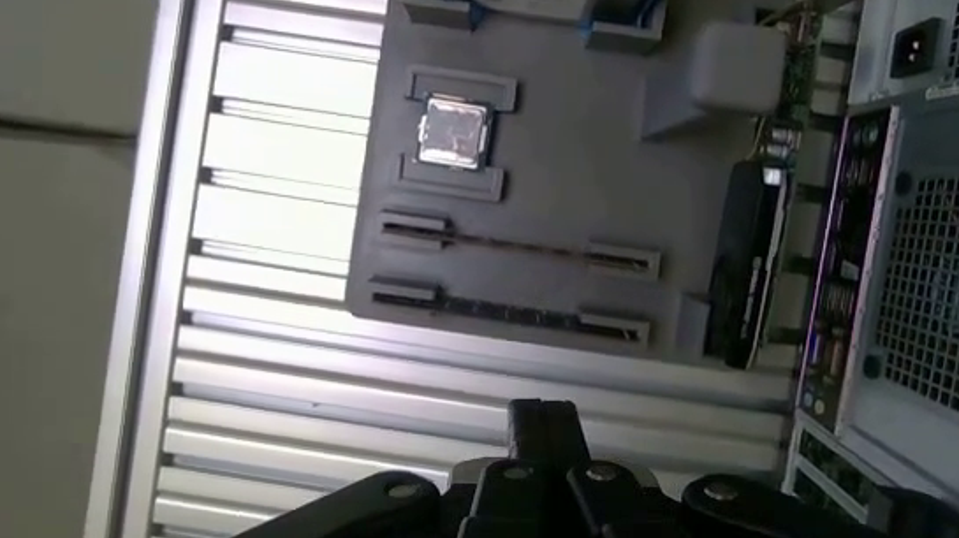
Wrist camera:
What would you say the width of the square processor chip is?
I'd estimate 3.6 cm.
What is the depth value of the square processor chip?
35.8 cm from the camera.
